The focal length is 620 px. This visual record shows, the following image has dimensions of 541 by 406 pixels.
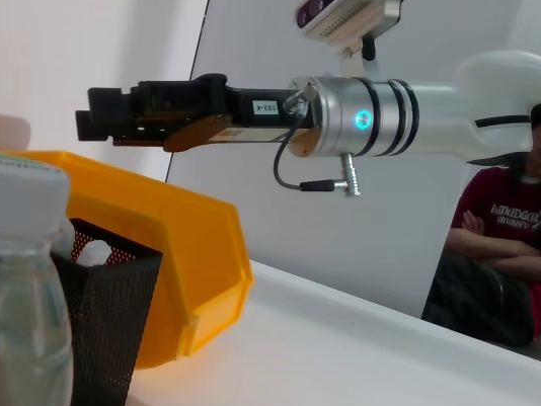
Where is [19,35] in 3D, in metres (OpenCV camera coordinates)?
(-0.215, -0.143, 0.529)

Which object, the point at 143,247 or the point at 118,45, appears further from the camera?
the point at 118,45

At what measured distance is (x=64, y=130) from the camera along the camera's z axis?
62.8 cm

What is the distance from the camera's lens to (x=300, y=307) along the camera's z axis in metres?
0.703

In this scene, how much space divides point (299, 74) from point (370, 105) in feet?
1.344

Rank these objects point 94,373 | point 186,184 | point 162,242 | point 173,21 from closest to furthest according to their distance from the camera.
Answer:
point 94,373, point 162,242, point 173,21, point 186,184

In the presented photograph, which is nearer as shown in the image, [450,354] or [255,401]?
[255,401]

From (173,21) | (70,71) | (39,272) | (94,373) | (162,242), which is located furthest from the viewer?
(173,21)

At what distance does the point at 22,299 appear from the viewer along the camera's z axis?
181 mm

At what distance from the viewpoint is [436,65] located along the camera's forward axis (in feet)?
2.585

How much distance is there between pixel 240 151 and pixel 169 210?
32.2cm

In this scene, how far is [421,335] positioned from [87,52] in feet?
1.583

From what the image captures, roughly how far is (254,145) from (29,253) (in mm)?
682

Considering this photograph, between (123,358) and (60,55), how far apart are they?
0.335 m

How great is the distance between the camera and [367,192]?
82.9 centimetres

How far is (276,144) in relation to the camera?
0.847 meters

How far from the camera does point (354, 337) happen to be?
65.2 centimetres

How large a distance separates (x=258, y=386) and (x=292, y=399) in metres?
0.028

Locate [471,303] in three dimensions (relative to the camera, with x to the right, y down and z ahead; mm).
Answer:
(573, 287, 1789)

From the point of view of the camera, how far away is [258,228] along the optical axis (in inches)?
34.24

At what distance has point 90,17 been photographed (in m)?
0.610

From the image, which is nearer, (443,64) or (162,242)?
(162,242)

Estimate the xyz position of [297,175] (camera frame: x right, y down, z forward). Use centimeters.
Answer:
(3.7, -3.8, 84.7)
